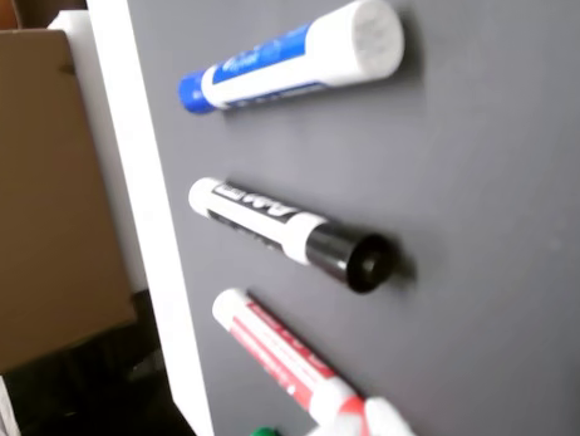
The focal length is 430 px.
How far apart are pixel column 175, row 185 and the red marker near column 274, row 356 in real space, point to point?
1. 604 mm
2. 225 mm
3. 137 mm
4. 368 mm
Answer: 3
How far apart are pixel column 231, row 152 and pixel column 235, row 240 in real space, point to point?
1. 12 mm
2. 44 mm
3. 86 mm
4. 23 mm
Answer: 2
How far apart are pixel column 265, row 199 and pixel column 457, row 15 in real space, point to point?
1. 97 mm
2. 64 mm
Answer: 1
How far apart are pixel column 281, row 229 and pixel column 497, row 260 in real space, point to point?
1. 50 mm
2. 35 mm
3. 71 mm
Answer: 3
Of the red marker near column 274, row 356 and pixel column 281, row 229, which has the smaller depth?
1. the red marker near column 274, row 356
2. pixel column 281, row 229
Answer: 2
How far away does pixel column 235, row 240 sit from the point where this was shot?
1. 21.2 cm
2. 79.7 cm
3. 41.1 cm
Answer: 1
